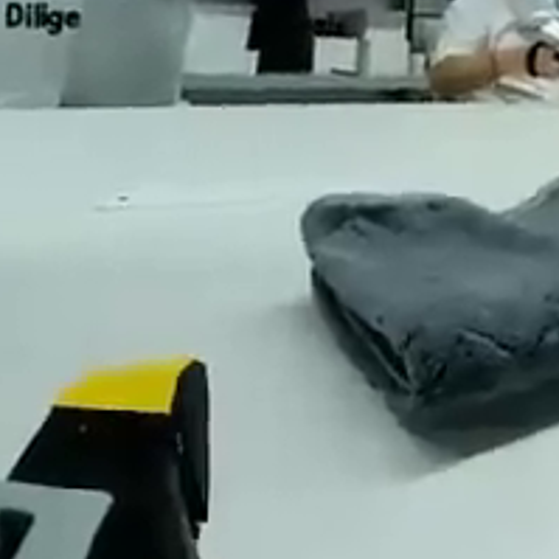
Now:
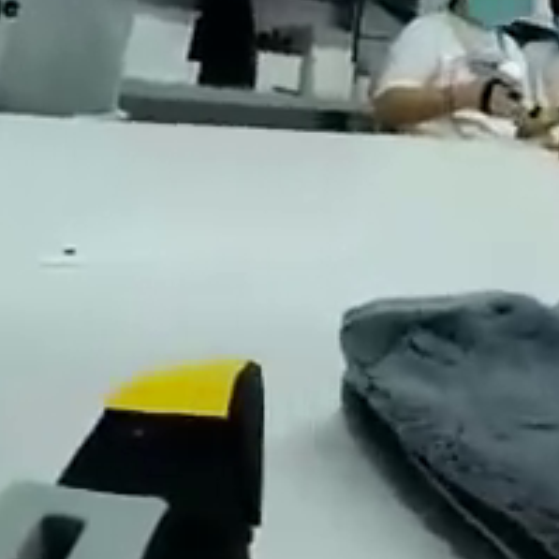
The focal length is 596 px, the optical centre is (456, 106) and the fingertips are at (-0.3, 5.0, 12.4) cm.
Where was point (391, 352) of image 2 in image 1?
[335, 232]
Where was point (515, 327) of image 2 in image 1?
[448, 220]
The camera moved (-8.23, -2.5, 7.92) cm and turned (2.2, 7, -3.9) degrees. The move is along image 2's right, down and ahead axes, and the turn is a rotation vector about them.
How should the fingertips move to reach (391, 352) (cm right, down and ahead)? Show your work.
Match in image 1: (335, 232)
Lens distortion: large, but it has little effect on this depth
Corrected for the turn = (335, 232) rotated by (-2.2, -7, 3.9) degrees = (246, 249)
Shift in x = 246 − 391 = -145 px
Pixels from centre = 246 − 456 = -210 px
Depth = (focal length × move right − pixels from centre × move ahead) ÷ shift = (596 × (-8.23) − (-210) × 7.92) ÷ (-145) = (-4905.08 − (-1663.2)) ÷ (-145) = -3241.88 ÷ (-145) = 22.4 cm
Right of the camera ≈ -2.6 cm
Down from the camera ≈ 9.9 cm
From the fingertips = (right, down, depth) − fingertips = (-2.6, 9.9, 22.4) − (-0.3, 5.0, 12.4) = (-2.3, 4.9, 10.0) cm
Is that point where the fingertips would close? no
